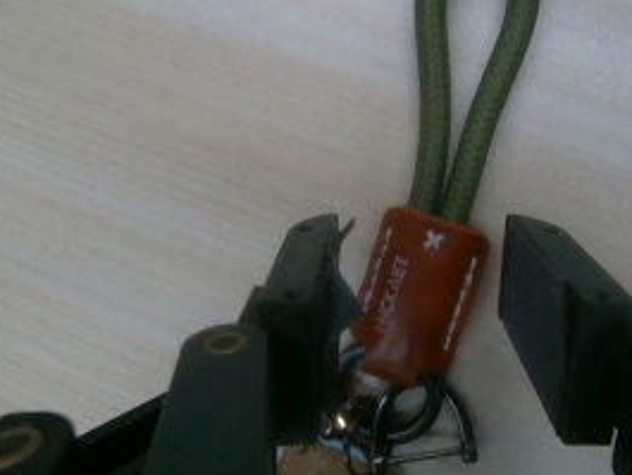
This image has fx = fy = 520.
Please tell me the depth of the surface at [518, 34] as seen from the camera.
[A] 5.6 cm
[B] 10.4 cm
B
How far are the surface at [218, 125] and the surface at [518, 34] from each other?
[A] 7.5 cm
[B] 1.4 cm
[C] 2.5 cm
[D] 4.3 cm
A
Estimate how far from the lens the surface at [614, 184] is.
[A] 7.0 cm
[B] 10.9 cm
B
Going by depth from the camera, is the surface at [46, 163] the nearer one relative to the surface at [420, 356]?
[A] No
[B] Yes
A
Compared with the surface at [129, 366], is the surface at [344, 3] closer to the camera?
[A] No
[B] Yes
B
